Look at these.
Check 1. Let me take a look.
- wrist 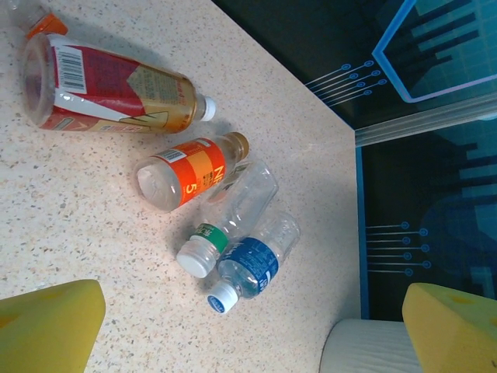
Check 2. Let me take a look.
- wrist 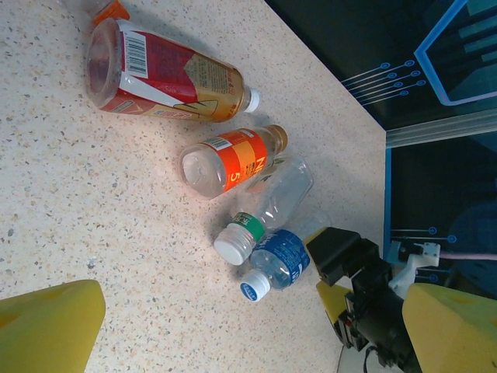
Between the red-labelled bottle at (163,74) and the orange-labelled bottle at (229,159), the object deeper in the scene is the orange-labelled bottle.
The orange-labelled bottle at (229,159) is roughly 5.5 centimeters across.
